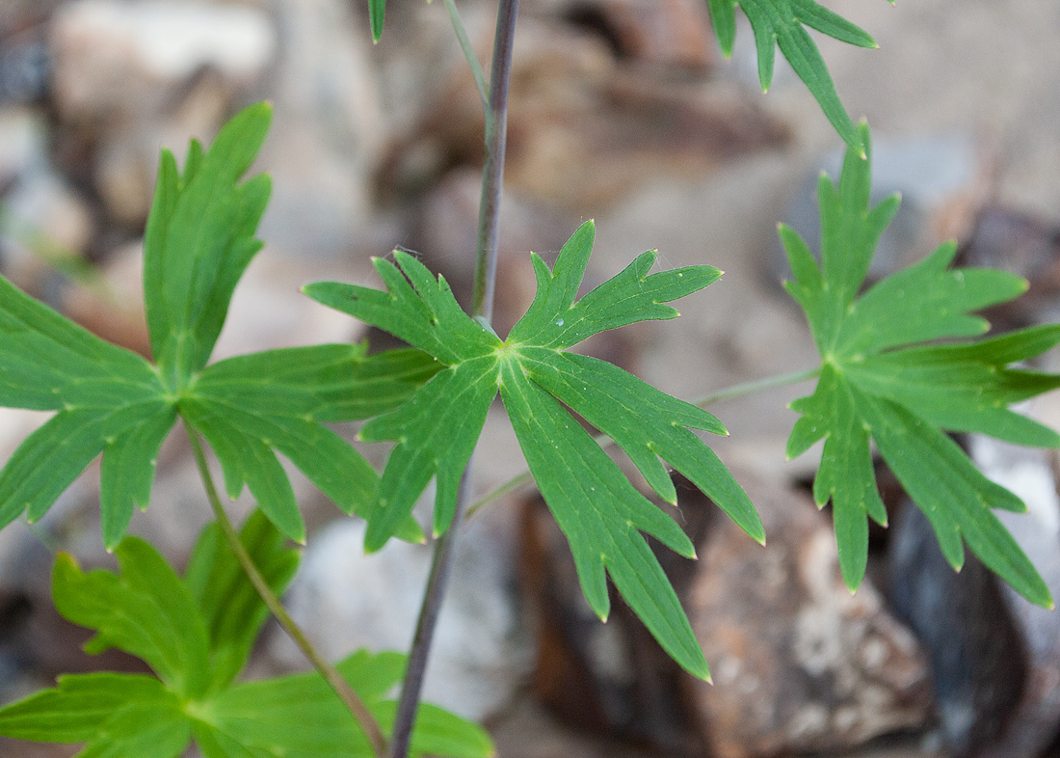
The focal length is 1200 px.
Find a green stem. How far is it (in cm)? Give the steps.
Pixel: (698, 401)
Edge pixels: (468, 505), (818, 365)
Size in the image = sqrt((818 - 468)^2 + (505 - 365)^2) = 377 px
Actual size: about 6.0 cm
Depth = focal length * actual size / size in the image = 1200 * 6.0 / 377 = 19.1 cm
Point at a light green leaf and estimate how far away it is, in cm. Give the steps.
Pixel: (544, 422)
Edge pixels: (377, 263), (703, 661)
Size in the image = sqrt((703 - 377)^2 + (661 - 263)^2) = 514 px
Actual size: about 7.4 cm
Depth = focal length * actual size / size in the image = 1200 * 7.4 / 514 = 17.3 cm
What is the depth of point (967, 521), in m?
0.190
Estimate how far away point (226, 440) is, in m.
0.194
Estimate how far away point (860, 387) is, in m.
0.197
